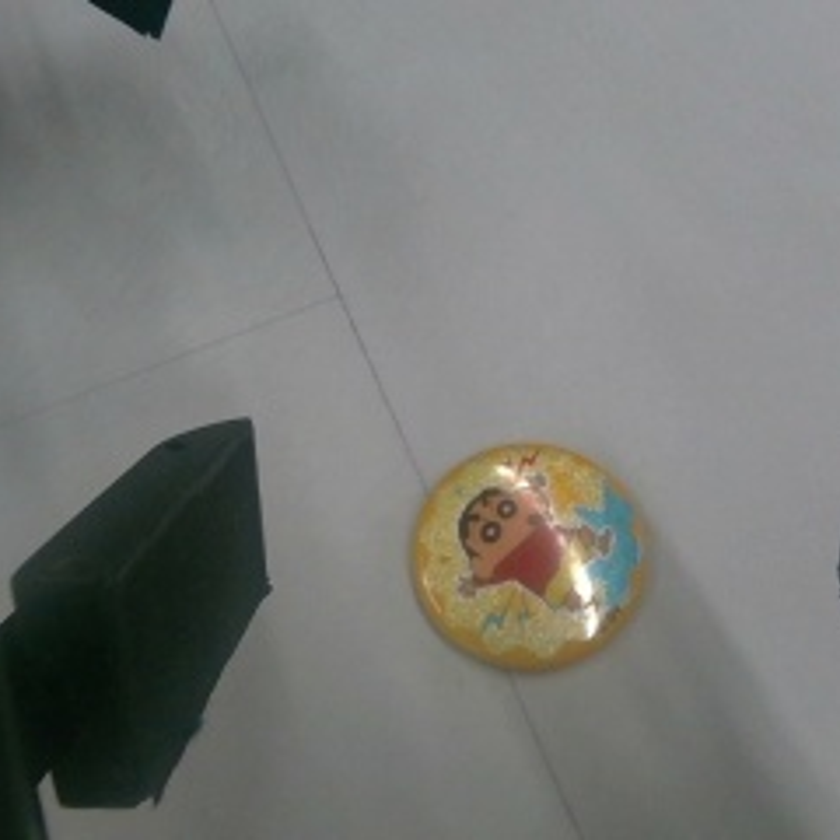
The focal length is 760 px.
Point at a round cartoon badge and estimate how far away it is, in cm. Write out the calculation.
Pixel: (530, 537)
Opposite edges: (414, 556), (642, 556)
Size in the image = 642 - 414 = 228 px
True size: about 4.2 cm
Distance = focal length * true size / size in the image = 760 * 4.2 / 228 = 14.0 cm
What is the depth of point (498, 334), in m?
0.172
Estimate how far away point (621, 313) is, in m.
0.173
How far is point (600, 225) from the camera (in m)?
0.186
